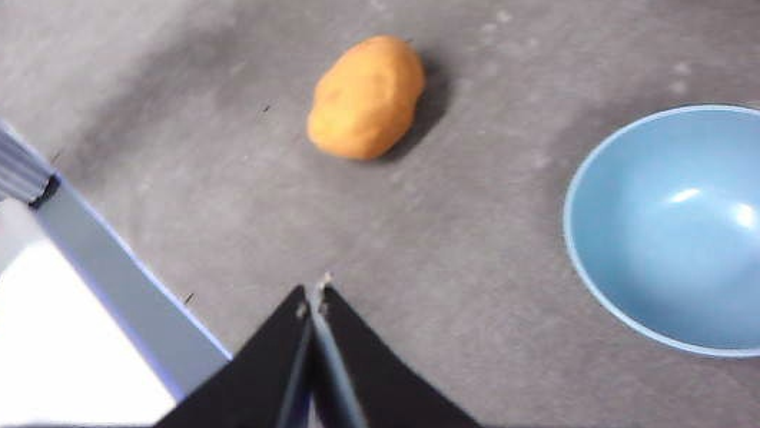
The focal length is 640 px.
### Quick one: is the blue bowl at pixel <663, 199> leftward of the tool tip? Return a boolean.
false

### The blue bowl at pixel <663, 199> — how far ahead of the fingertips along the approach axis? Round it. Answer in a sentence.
Measured along the approach axis, the fingertips are short of the blue bowl at pixel <663, 199> by 8 in.

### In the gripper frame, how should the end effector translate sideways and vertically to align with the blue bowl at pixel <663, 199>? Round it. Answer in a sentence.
In the end effector's frame, pointing the fingers straight at the blue bowl at pixel <663, 199> calls for a shift of 7 in to the right and 3 in down.

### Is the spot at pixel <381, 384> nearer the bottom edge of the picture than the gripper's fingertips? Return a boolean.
True.

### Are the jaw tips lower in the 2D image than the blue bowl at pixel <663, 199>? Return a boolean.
True.

